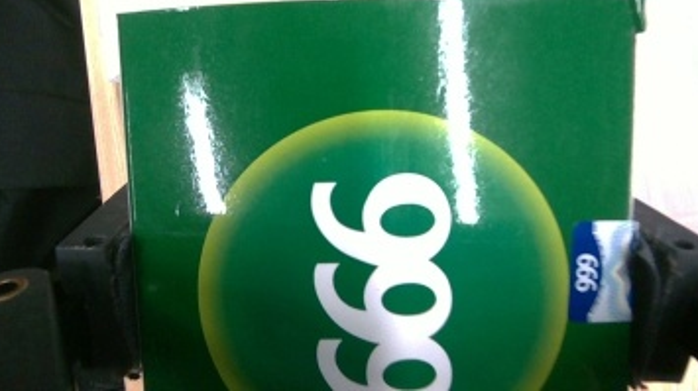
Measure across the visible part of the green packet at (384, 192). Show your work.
Physical span ≈ 7.9 cm
Endpoints: (130, 192), (628, 192)
Span in the image = 628 − 130 = 498 px
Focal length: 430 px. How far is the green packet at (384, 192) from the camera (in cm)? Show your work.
Distance from the camera = focal length × physical span ÷ span in the image = 430 × 7.9 ÷ 498 = 6.8 cm
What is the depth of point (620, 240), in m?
0.068
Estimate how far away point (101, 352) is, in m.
0.070
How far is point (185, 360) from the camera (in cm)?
7.1
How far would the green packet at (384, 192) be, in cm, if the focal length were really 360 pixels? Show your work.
Distance from the camera = focal length × physical span ÷ span in the image = 360 × 7.9 ÷ 498 = 5.7 cm
